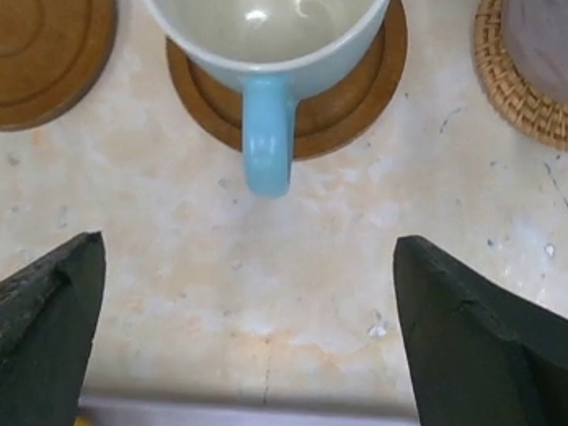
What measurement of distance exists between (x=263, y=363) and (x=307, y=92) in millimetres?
135

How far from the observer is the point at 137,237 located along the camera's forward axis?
0.298 m

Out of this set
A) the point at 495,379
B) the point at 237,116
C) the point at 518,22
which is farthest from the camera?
the point at 237,116

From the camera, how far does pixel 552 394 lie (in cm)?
7.6

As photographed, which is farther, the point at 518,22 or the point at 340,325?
the point at 340,325

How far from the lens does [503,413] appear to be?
0.091m

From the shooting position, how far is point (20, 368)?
0.100 meters

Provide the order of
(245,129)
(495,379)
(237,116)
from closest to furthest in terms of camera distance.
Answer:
(495,379) → (245,129) → (237,116)

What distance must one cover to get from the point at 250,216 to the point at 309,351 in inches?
2.60

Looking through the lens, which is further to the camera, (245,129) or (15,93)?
(15,93)

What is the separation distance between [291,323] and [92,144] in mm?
125

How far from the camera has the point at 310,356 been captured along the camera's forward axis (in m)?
0.292

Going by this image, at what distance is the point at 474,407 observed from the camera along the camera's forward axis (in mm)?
102

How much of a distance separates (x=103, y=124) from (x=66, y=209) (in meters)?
0.044

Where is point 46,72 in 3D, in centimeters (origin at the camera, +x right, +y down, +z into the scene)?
(-11.2, -6.6, 29.3)

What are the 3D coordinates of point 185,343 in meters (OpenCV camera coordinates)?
(-0.045, 0.059, 0.296)

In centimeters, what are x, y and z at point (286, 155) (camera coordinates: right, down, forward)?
(0.1, -1.7, 19.3)

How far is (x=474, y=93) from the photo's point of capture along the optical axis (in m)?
0.289

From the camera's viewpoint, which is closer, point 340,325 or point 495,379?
point 495,379

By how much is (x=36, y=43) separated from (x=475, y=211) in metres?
0.218

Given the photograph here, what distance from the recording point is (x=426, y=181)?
0.290 m

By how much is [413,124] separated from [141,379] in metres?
0.170

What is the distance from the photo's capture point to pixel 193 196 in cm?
29.7
